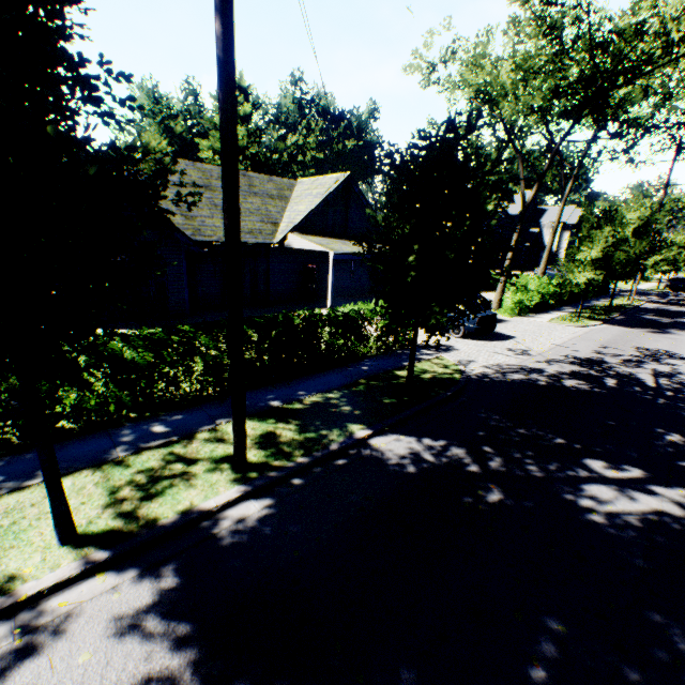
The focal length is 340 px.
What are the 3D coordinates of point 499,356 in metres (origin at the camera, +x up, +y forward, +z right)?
(-0.54, 12.83, 5.87)

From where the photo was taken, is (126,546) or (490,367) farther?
(490,367)

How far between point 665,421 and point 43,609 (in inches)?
486

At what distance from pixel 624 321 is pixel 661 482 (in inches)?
762

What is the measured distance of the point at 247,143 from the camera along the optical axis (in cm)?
4828

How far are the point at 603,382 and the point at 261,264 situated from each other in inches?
645

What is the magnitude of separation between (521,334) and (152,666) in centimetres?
1687

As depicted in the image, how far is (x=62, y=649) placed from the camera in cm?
333

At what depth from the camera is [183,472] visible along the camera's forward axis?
567cm

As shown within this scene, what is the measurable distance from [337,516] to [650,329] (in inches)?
902

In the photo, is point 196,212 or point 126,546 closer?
point 126,546

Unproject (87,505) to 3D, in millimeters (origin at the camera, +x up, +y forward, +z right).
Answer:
(-2331, 4891, -3645)

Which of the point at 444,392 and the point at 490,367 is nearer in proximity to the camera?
the point at 444,392

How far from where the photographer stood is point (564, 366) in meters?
12.2

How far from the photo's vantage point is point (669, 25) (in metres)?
12.8

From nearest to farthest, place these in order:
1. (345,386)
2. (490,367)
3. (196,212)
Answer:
(345,386) < (490,367) < (196,212)

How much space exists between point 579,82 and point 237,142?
18.2 m

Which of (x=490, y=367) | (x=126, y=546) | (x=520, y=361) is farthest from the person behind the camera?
(x=520, y=361)

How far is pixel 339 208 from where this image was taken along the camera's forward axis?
22.0 meters

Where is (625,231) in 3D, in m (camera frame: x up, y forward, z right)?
(7.66, 23.69, 19.58)

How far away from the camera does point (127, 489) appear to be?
206 inches

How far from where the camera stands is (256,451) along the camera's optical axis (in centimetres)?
634

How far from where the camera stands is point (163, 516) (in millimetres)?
4785
